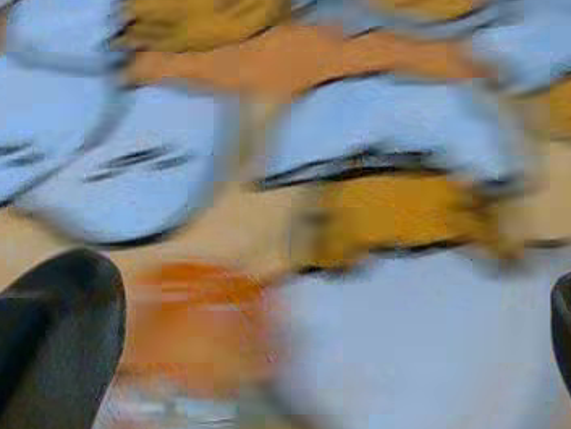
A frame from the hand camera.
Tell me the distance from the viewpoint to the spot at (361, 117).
34.2 centimeters
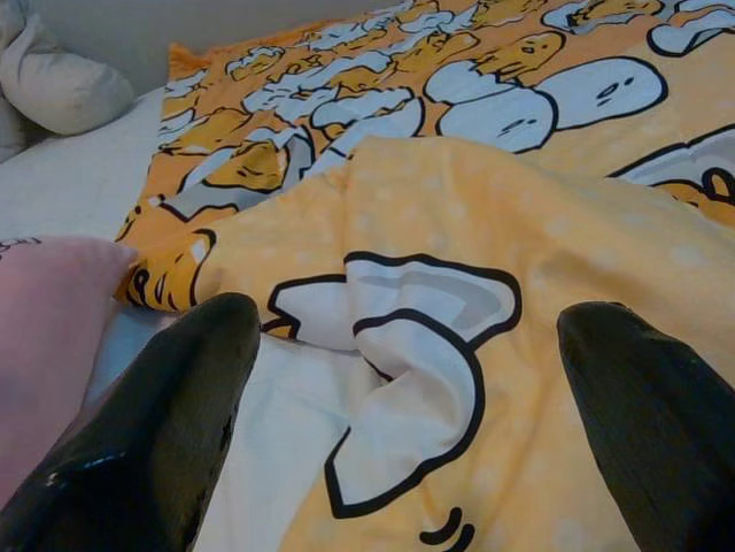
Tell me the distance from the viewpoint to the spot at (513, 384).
21.8 centimeters
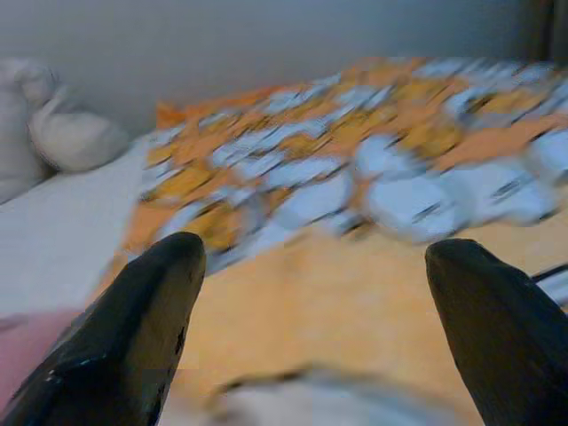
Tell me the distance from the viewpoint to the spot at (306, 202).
52.5 centimeters
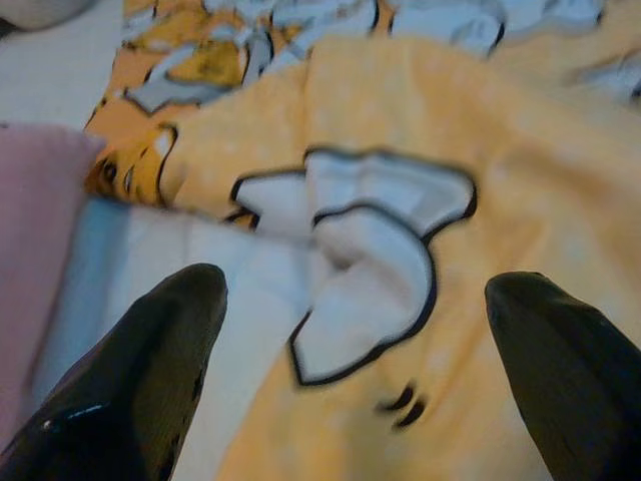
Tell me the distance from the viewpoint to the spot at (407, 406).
18.5 centimeters
